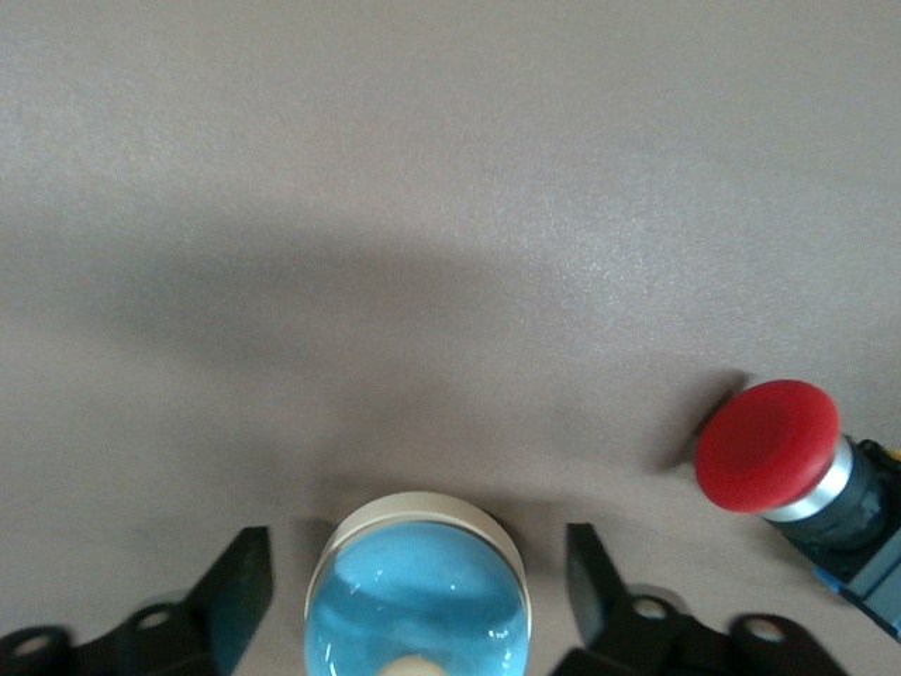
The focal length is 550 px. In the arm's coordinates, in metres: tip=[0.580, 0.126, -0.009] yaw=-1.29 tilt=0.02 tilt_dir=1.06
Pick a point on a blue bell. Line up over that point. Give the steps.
Blue bell: pixel (418, 587)
Spot straight below the gripper: (417, 538)
Gap right in the picture ≈ 0.004 m
Gap up in the picture ≈ 0.005 m (measured parallel to the ground, though from here the point appears below the landing spot)
Picture right, in the arm's axes = (cos(yaw), sin(yaw)) = (cos(-1.29), sin(-1.29)) = (0.277, -0.961)
Picture up, in the arm's axes = (-sin(yaw), cos(yaw)) = (0.961, 0.277)
Move = gap right × picture right + gap up × picture up = 0.004 × (0.277, -0.961) + 0.005 × (0.961, 0.277) = (0.006, -0.002) m
New position = tip + move = (0.580, 0.126) + (0.006, -0.002) = (0.586, 0.124) m
Distance to move = √(0.006² + (-0.002)²) = 0.006 m
Lined up before moving (within 0.02 m)? 0.006 < 0.02, so yes
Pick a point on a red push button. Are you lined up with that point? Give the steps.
Red push button: pixel (790, 458)
Spot straight below the gripper: (417, 538)
Gap right in the picture ≈ 0.091 m
Gap up in the picture ≈ 0.034 m
Picture right, in the arm's axes = (cos(yaw), sin(yaw)) = (cos(-1.29), sin(-1.29)) = (0.277, -0.961)
Picture up, in the arm's axes = (-sin(yaw), cos(yaw)) = (0.961, 0.277)
Move = gap right × picture right + gap up × picture up = 0.091 × (0.277, -0.961) + 0.034 × (0.961, 0.277) = (0.058, -0.078) m
New position = tip + move = (0.580, 0.126) + (0.058, -0.078) = (0.638, 0.048) m
Distance to move = √(0.058² + (-0.078)²) = 0.097 m
Lined up (within 0.02 m)? 0.097 ≥ 0.02, so no
